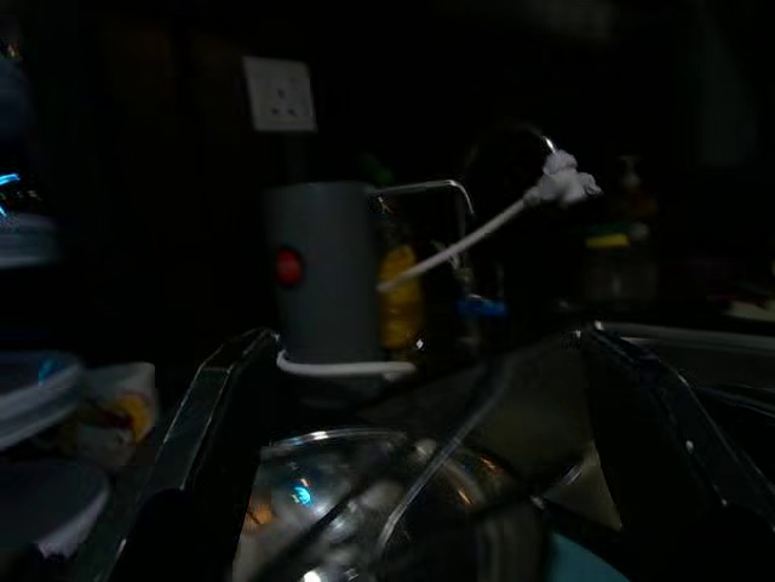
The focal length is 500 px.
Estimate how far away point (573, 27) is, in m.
0.935
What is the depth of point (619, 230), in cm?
95.6
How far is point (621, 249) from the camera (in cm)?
94.5
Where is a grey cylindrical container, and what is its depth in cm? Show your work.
Position in the image: (319, 223)
Edges: (275, 275), (375, 270)
Size in pixels = sqrt((375 - 275)**2 + (275 - 270)**2) = 100 px
Physical size ~ 11.2 cm
Depth = focal length * physical size / size in pixels = 500 * 11.2 / 100 = 56.0 cm
